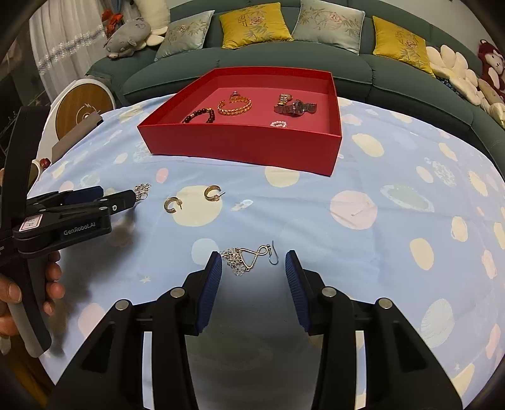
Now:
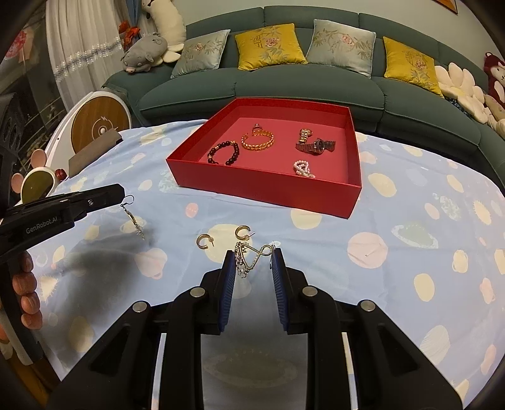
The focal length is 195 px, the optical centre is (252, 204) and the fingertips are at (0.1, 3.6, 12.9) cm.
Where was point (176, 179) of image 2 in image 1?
[149, 147]
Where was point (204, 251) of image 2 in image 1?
[171, 215]
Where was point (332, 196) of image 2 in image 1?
[310, 151]
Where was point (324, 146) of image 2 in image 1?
[304, 108]
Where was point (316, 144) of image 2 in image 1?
[295, 105]
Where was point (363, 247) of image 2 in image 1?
[348, 206]
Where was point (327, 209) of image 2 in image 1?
[306, 166]
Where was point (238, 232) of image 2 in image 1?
[207, 193]
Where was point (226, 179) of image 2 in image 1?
[199, 141]
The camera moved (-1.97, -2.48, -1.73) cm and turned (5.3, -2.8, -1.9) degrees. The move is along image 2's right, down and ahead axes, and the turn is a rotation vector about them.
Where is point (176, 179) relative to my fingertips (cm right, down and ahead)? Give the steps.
Match in image 1: (149, 147)
Lens distortion: too large to triangulate
Estimated depth ≈ 26.1 cm
Right of the camera ≈ -10.9 cm
Down from the camera ≈ -3.6 cm
Offset = (right, down, depth) - fingertips = (-10.9, -3.6, 26.1) - (0.1, 3.6, 12.9) = (-11.0, -7.2, 13.2) cm
Would closing now pinch that exact spot? no
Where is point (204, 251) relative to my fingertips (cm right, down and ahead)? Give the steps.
Match in image 1: (171, 215)
Lens distortion: too large to triangulate
Estimated depth ≈ 19.5 cm
Right of the camera ≈ -5.1 cm
Down from the camera ≈ 5.0 cm
Offset = (right, down, depth) - fingertips = (-5.1, 5.0, 19.5) - (0.1, 3.6, 12.9) = (-5.2, 1.4, 6.6) cm
Would closing now pinch that exact spot? no
